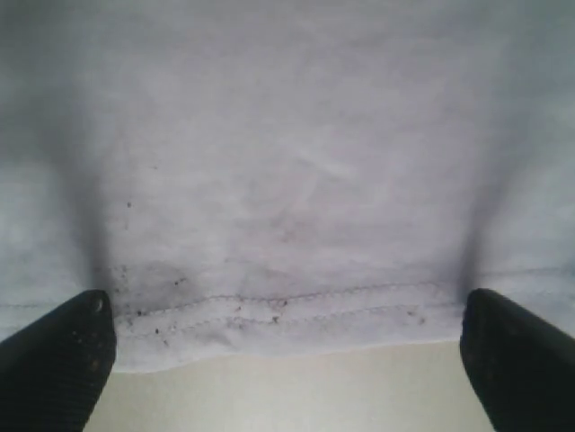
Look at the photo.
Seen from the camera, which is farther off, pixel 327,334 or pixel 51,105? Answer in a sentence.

Seen from the camera, of pixel 327,334 and pixel 51,105 the further one is pixel 327,334.

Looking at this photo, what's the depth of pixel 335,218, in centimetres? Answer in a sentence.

Measured from the camera, pixel 335,218 is 12.5 cm away.

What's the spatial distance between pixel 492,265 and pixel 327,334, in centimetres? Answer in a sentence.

As the crow flies, pixel 492,265 to pixel 327,334 is 5.3 cm.

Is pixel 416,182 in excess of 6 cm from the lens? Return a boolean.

True

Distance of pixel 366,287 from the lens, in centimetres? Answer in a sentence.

The z-distance from the camera to pixel 366,287 is 13.2 cm.

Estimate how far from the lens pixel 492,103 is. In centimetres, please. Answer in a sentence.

Pixel 492,103 is at a depth of 11.4 cm.

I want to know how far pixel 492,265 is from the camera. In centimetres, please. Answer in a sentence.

By my estimate, pixel 492,265 is 13.0 cm from the camera.

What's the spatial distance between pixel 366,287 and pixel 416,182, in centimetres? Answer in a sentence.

The estimated distance from pixel 416,182 to pixel 366,287 is 3.5 cm.

